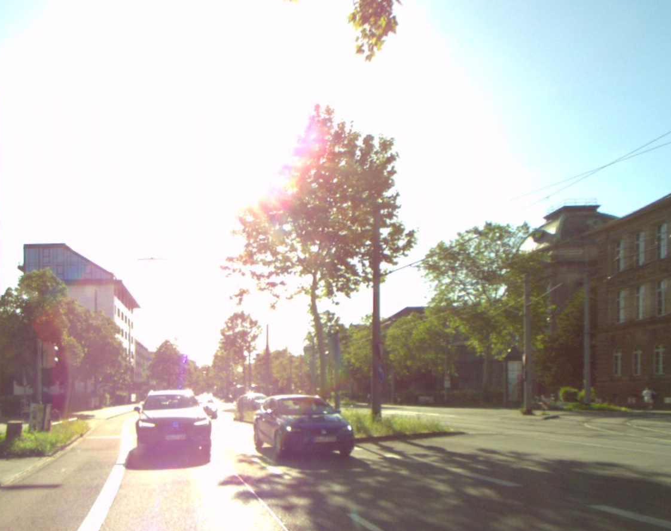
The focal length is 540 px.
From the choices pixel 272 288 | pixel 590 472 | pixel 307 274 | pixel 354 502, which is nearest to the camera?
pixel 354 502

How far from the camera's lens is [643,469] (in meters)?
11.7

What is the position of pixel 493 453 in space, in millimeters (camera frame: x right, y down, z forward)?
(3763, 4683, 14471)

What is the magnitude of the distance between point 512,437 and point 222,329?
51.9 metres

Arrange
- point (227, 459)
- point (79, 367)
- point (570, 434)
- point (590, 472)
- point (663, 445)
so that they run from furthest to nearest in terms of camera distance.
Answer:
point (79, 367) > point (570, 434) > point (663, 445) > point (227, 459) > point (590, 472)

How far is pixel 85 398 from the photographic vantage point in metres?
44.4

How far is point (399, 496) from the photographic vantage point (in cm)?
855

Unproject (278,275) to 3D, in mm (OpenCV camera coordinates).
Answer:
(-2695, 358, 25205)

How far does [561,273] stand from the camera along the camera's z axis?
85942 mm

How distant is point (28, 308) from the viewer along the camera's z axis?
113 ft

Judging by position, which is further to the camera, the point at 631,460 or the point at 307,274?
the point at 307,274

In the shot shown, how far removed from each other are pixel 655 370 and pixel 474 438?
4125 cm

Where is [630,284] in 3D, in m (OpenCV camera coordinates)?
(23.94, 2.52, 56.82)

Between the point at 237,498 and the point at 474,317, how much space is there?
153 feet

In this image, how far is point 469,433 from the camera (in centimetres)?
1974

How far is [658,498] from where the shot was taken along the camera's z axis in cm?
884

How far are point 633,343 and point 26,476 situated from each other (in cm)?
5516

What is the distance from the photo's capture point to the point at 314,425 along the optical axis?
514 inches

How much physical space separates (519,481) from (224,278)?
57.9ft

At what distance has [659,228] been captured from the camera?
182ft

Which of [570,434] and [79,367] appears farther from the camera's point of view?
[79,367]

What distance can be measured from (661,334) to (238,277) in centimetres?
4033
